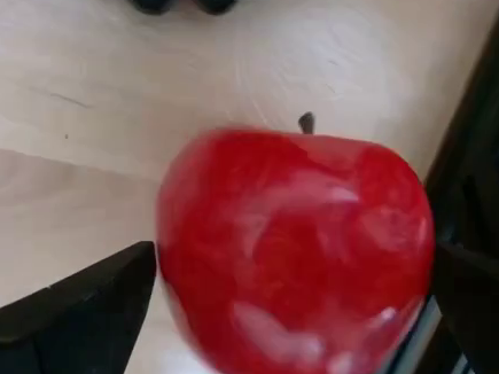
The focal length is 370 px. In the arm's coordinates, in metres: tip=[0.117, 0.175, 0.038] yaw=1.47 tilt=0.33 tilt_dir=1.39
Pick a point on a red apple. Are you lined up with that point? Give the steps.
Red apple: at (299, 258)
Where the gripper would land: (290, 254)
Error right in the picture ≈ -0.007 m (measured in the arm's xy plane; from this camera angle, the point appears right of the landing spot)
Error up in the picture ≈ 0.012 m
Picture right, in the arm's axes = (cos(yaw), sin(yaw)) = (cos(1.47), sin(1.47)) = (0.101, 0.995)
Picture up, in the arm's axes = (-sin(yaw), cos(yaw)) = (-0.995, 0.101)
Move = error right × picture right + error up × picture up = -0.007 × (0.101, 0.995) + 0.012 × (-0.995, 0.101) = (-0.013, -0.006) m
New position = tip + move = (0.117, 0.175) + (-0.013, -0.006) = (0.104, 0.169) m
Distance to move = √((-0.013)² + (-0.006)²) = 0.014 m
Lined up (within 0.02 m)? 0.014 < 0.02, so yes
